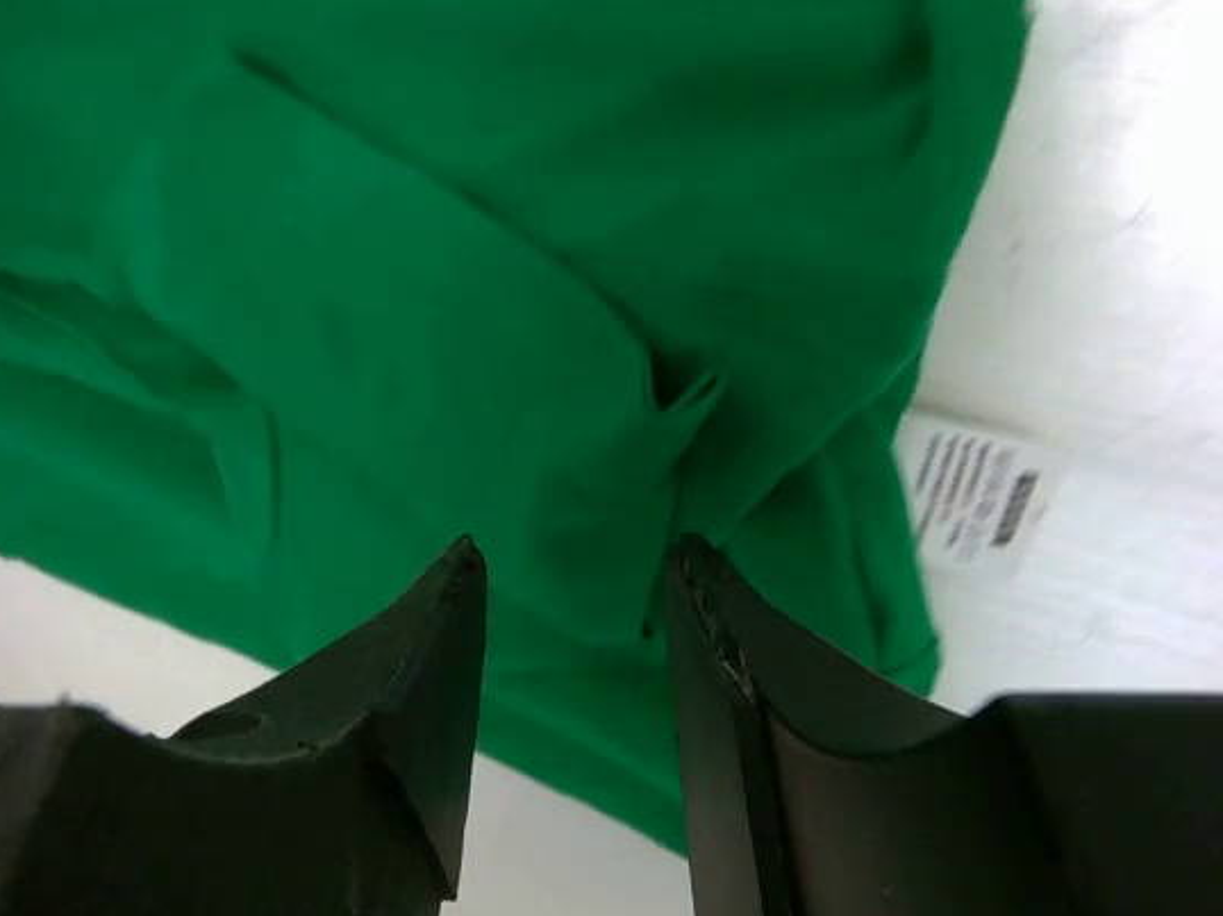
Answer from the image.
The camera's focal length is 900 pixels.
> closest to cam between the small white label near (983, 485) and the green t-shirt?
Options: the green t-shirt | the small white label
the small white label
> the small white label near (983, 485) broader than 40 mm
Options: No | Yes
No
